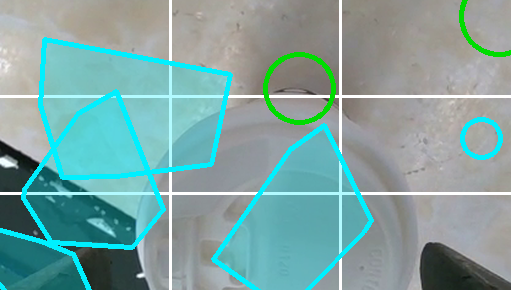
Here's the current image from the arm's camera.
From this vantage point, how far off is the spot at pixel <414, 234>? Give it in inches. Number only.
6.3
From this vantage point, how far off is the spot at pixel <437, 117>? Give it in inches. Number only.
10.1
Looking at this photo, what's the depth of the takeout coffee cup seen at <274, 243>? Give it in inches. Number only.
6.2
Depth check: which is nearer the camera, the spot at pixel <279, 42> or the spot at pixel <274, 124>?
spot at pixel <274, 124>
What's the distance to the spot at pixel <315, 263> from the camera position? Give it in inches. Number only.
6.2
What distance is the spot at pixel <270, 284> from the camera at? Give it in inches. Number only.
6.3
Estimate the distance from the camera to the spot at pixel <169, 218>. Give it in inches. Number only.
6.1
